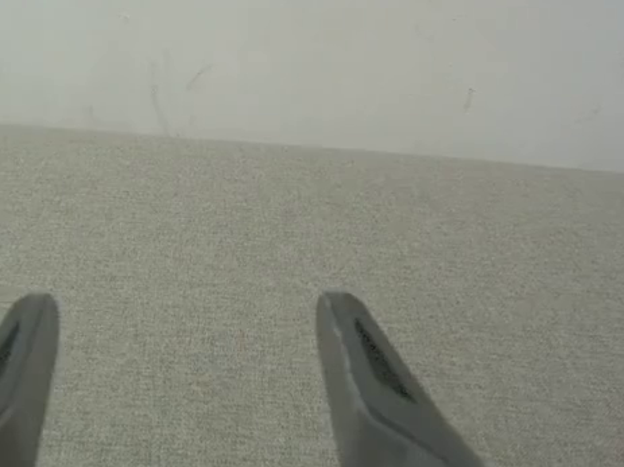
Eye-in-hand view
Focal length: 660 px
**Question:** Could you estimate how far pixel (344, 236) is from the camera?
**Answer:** 33.0 centimeters

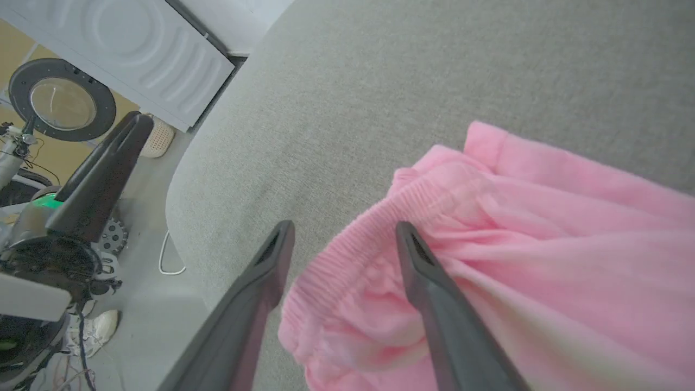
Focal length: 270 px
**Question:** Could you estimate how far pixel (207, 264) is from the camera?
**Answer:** 25.2 centimeters

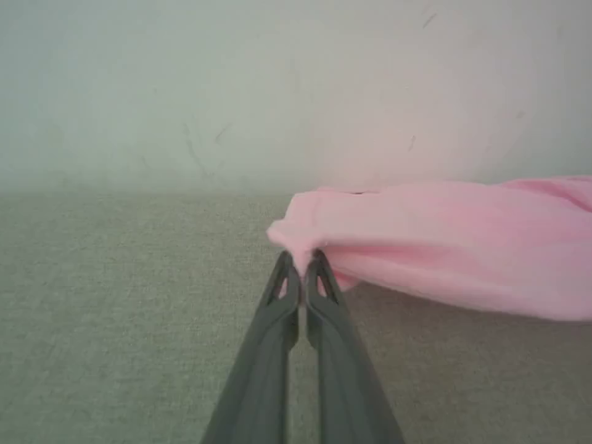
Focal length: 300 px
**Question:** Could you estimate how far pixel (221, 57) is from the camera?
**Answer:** 29.5 centimeters

